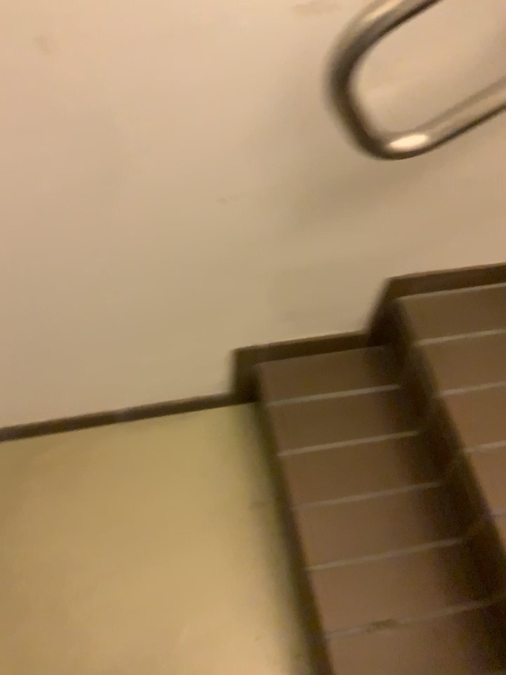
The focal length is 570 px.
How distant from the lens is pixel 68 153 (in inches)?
27.4

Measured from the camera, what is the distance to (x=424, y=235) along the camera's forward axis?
981 mm

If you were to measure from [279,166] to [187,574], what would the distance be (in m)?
0.82

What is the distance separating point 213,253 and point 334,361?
0.44 metres

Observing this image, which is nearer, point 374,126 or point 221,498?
point 374,126

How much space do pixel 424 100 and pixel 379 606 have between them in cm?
80

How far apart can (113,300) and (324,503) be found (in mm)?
532

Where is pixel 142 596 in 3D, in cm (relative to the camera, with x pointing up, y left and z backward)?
(-52, 21, -111)

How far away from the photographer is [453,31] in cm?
66

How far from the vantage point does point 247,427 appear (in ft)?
4.36

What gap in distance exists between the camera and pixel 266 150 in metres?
0.75

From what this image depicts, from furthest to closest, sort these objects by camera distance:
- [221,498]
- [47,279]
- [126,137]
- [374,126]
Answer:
[221,498]
[47,279]
[374,126]
[126,137]

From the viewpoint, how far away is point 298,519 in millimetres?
1045

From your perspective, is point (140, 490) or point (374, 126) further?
point (140, 490)

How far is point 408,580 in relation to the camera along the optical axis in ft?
3.24

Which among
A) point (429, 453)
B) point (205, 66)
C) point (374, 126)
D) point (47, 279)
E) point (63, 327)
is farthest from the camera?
point (429, 453)

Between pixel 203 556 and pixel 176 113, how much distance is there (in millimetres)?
866

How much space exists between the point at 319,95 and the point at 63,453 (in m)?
0.94

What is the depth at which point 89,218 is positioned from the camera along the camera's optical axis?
79cm

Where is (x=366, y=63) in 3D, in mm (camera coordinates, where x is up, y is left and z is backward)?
(327, -140, -694)

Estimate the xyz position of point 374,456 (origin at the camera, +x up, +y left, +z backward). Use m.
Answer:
(-0.25, -0.24, -1.11)

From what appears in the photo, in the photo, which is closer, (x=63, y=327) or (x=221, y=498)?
(x=63, y=327)

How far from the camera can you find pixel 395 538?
1.03m
